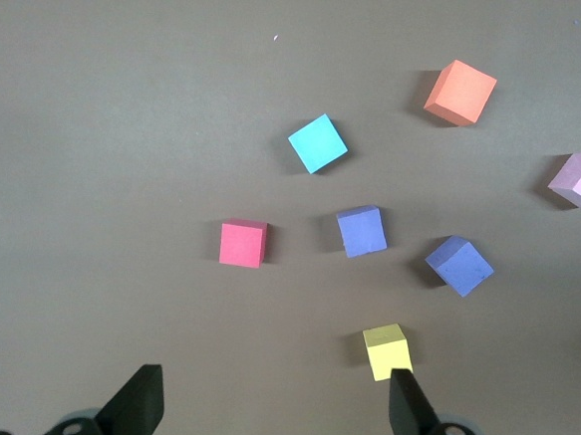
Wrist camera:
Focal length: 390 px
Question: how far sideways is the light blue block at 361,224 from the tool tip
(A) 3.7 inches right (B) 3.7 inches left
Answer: (A) 3.7 inches right

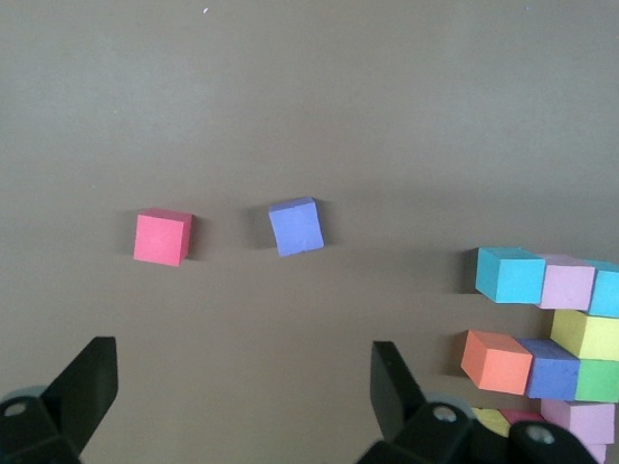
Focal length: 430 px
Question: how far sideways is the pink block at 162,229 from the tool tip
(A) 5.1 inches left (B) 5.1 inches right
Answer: (A) 5.1 inches left

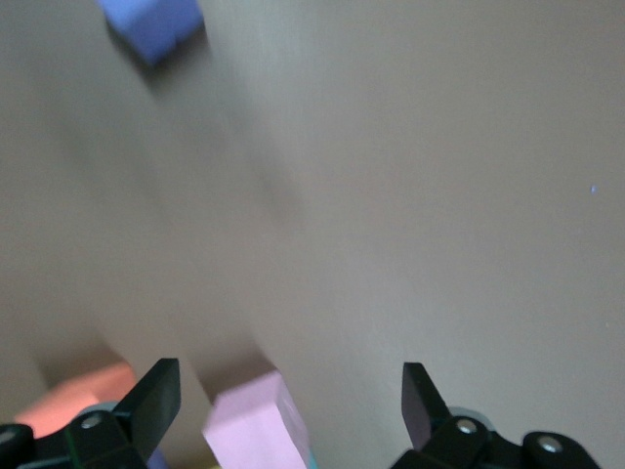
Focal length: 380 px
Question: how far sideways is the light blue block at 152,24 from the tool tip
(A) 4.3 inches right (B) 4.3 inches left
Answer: (B) 4.3 inches left

